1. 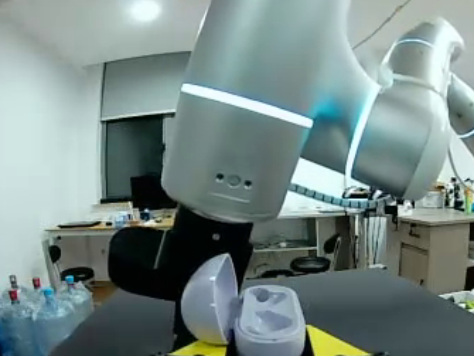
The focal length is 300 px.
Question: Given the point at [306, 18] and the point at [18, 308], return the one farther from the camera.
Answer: the point at [18, 308]

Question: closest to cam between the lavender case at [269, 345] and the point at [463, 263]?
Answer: the lavender case at [269, 345]

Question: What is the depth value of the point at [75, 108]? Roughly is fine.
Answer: approx. 9 feet

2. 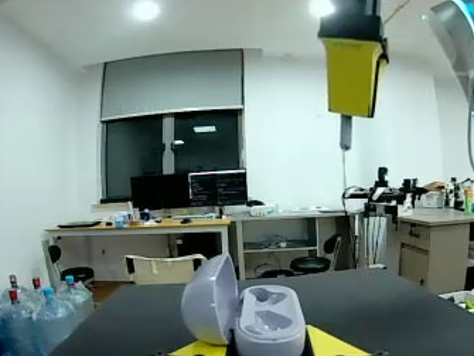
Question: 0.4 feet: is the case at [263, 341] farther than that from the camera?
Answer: nope

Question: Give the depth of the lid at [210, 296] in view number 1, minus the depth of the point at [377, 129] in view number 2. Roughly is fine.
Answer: -9 feet

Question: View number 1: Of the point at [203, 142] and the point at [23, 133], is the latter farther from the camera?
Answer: yep

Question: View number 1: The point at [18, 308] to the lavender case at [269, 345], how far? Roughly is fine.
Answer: approx. 6 feet

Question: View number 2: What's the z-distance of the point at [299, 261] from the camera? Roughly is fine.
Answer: approx. 7 feet

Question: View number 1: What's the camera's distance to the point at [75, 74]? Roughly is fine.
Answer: approx. 9 feet

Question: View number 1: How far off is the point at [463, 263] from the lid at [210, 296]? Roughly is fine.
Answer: approx. 7 feet

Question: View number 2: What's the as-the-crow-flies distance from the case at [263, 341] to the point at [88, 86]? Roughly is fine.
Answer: approx. 12 feet

